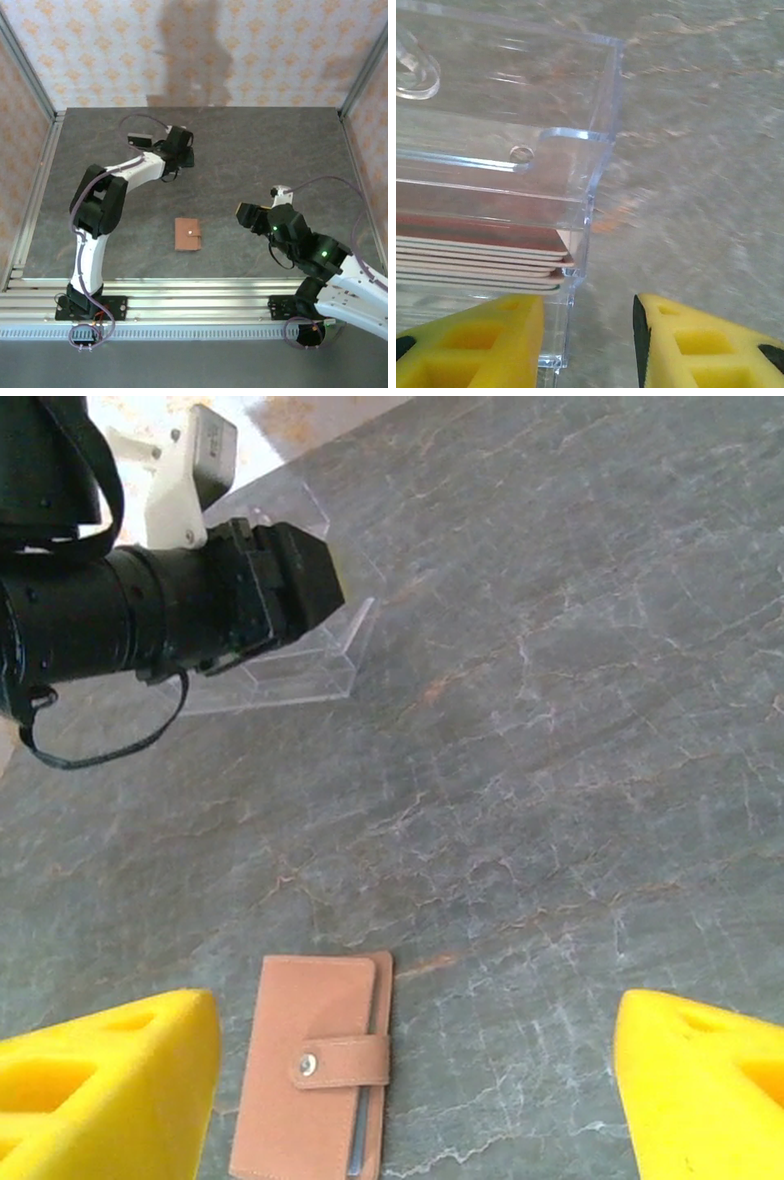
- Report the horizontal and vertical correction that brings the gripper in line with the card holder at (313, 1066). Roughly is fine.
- Left by 5 cm; down by 18 cm
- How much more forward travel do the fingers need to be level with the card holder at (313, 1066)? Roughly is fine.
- About 14 cm
